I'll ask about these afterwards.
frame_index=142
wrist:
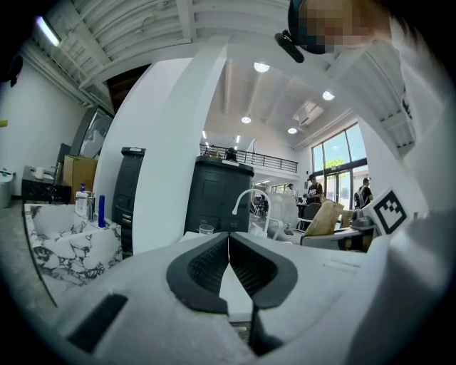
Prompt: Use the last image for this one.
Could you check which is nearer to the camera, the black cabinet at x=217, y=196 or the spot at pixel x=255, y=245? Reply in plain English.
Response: The spot at pixel x=255, y=245 sits closer.

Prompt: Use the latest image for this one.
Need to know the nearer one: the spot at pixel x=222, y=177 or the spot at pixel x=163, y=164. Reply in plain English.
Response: the spot at pixel x=163, y=164

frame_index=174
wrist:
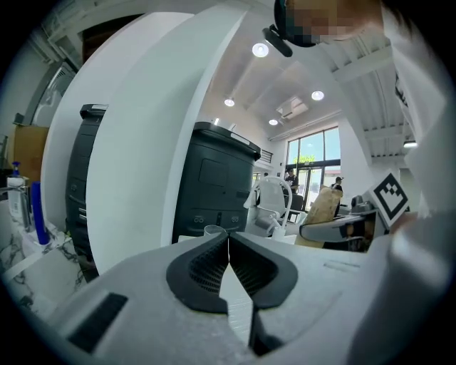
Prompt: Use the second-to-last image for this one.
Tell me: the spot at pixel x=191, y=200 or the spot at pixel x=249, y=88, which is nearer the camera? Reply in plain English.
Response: It looks like the spot at pixel x=191, y=200 is nearer.

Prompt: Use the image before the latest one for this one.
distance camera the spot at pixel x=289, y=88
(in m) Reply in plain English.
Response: Depth: 3.526 meters.

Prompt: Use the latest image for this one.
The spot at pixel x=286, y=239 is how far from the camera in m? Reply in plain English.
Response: Looks like 0.542 meters.

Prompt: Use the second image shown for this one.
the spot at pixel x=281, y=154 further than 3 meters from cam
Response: Yes.

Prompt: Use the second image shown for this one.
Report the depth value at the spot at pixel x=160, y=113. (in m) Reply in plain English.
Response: It's roughly 0.196 meters from the lens.

